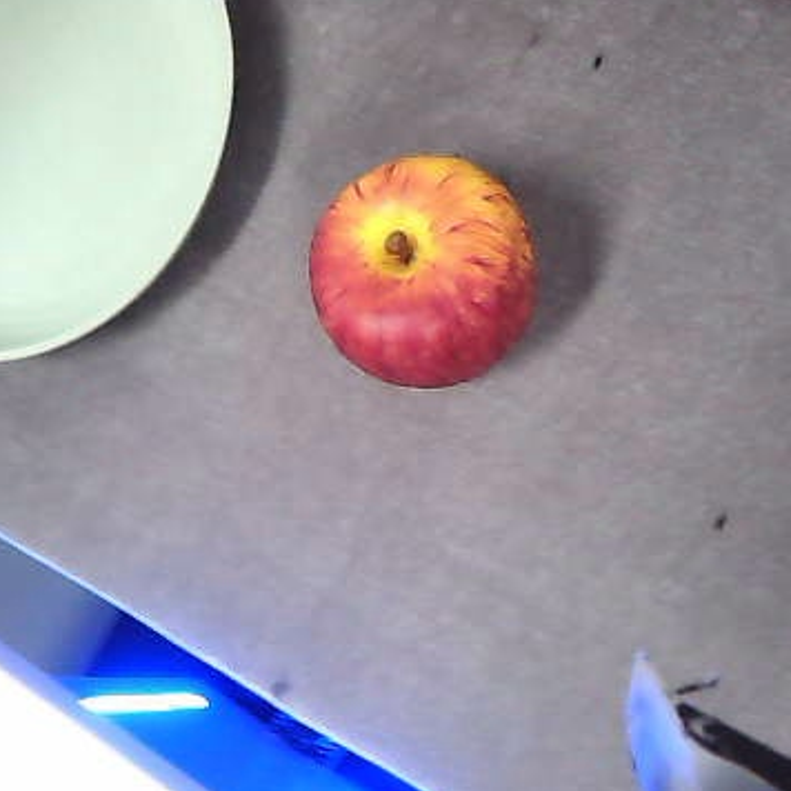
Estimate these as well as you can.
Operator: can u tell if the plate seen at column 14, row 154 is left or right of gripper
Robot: My answer: left.
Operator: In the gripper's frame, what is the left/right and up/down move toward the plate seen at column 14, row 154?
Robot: Go 11.5cm left and 6.2cm up.
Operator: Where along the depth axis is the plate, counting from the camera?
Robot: Roughly 42.0cm.
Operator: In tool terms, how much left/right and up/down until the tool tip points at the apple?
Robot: 3.9cm right and 3.3cm up, roughly.
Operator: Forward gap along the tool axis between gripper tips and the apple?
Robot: The apple is 19.6cm ahead.
